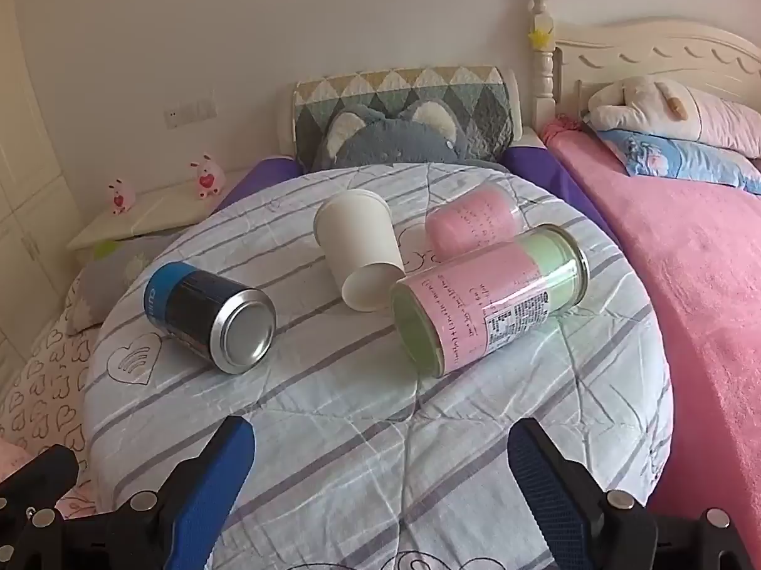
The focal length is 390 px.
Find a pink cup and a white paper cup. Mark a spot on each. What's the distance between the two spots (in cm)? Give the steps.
Pink cup: pixel (485, 216), depth ≈ 31.1 cm
White paper cup: pixel (353, 225), depth ≈ 30.8 cm
Gap in the image plane ≈ 11.2 cm
Depth gap = 31.1 − 30.8 = 0.3 cm
Total distance = √(gap in the image plane² + depth gap²) = √(11.2² + 0.3²) = 11.2 cm
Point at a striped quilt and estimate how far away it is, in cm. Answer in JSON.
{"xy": [380, 505], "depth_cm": 19.3}
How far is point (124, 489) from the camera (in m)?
0.213
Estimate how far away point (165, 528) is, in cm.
6.3
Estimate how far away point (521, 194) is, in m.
0.438
